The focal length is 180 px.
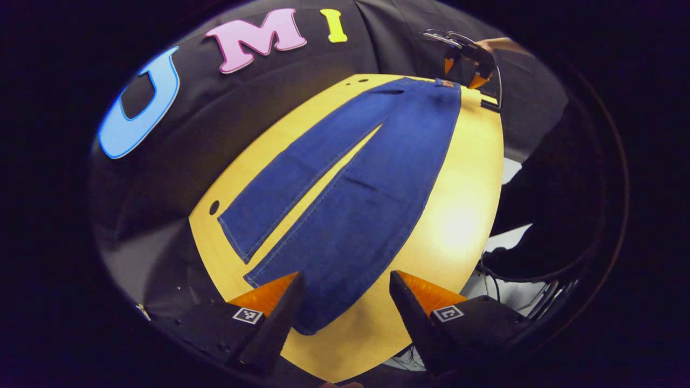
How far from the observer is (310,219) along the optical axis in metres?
0.313

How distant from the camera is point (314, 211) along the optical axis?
32.1 centimetres

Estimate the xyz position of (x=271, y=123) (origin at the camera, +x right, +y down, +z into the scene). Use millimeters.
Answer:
(-287, -334, 581)

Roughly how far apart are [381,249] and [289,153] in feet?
1.214

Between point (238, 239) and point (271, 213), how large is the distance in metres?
0.121

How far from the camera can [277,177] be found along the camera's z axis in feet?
1.359

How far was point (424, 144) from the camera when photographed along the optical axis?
0.330 m

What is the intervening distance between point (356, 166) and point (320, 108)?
39.8cm

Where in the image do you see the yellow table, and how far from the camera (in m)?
(458, 226), 0.228 m

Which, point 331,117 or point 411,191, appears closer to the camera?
point 411,191

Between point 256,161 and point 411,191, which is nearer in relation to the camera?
point 411,191

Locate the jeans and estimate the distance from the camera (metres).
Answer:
(356, 188), 0.321 metres

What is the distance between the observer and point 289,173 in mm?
408

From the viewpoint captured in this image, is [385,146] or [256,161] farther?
[256,161]

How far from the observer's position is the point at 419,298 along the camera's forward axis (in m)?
0.085

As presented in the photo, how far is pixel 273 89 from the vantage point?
1.519 feet

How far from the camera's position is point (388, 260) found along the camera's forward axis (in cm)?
23.6

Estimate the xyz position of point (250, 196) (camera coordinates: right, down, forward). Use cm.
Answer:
(-24.9, -0.3, 40.9)

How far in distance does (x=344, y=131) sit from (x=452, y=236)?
0.382m
